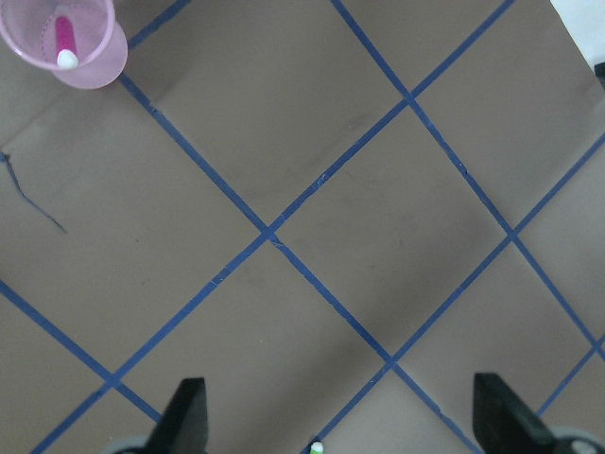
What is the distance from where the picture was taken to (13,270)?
0.459m

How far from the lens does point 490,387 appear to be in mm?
133

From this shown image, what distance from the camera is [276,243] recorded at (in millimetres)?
524

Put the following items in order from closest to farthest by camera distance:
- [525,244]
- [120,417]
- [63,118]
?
[63,118] < [120,417] < [525,244]

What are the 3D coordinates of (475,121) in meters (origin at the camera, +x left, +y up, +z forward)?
(-0.221, 0.137, 0.570)

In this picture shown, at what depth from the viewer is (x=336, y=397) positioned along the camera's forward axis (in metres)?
0.564

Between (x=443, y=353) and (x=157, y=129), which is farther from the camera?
(x=443, y=353)

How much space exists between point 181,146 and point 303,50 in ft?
0.583

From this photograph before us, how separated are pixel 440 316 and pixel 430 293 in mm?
36

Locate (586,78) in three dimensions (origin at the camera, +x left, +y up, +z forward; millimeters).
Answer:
(-390, 206, 604)

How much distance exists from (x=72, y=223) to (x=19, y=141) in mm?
97

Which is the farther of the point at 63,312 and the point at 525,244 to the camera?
the point at 525,244

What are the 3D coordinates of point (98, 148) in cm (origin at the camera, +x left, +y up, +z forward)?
(21.8, 8.3, 46.7)

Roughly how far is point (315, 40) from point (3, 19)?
0.998 feet

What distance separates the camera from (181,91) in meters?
0.480

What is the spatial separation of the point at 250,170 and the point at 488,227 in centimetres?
32.8

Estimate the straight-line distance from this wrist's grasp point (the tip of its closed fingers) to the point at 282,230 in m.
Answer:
0.370

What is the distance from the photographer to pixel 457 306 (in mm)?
593

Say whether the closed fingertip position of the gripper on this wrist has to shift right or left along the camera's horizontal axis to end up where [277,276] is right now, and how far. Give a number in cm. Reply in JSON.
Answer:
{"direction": "left", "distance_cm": 4.4}

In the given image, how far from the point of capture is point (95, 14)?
1.465 ft

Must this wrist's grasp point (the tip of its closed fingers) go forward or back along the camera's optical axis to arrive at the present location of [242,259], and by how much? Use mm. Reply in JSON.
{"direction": "forward", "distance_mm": 356}

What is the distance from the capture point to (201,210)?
0.499 meters

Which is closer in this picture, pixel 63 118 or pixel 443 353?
pixel 63 118

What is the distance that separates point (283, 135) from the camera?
0.512 metres

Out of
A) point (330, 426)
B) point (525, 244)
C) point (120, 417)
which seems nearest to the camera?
point (120, 417)

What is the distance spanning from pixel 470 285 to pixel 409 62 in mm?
301

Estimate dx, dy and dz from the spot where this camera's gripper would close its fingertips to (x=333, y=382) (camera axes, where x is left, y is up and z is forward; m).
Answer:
(-0.025, -0.141, 0.401)
